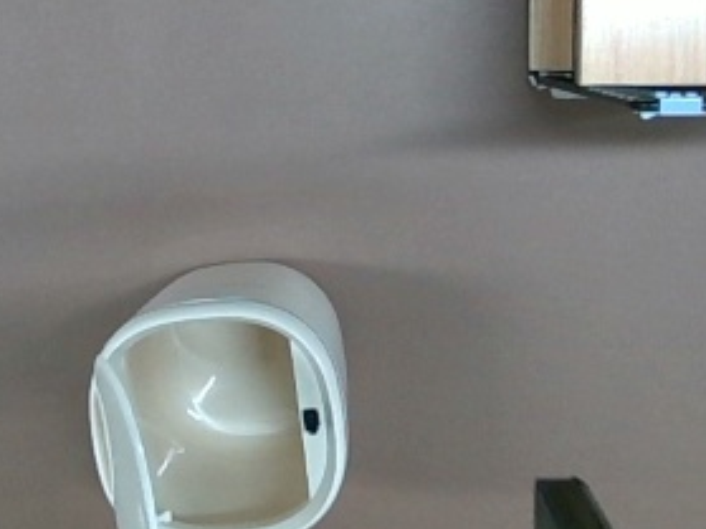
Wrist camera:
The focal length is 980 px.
Query: depth of the spot at pixel (608, 26)
Answer in a sentence.
Result: Its depth is about 17.7 in.
Query: depth of the spot at pixel (218, 375)
Answer in a sentence.
Result: Its depth is about 25.8 in.
Query: depth of the spot at pixel (87, 441)
Answer in a sentence.
Result: Its depth is about 26.4 in.
Query: depth of the spot at pixel (302, 1)
Answer in a sentence.
Result: Its depth is about 23.7 in.
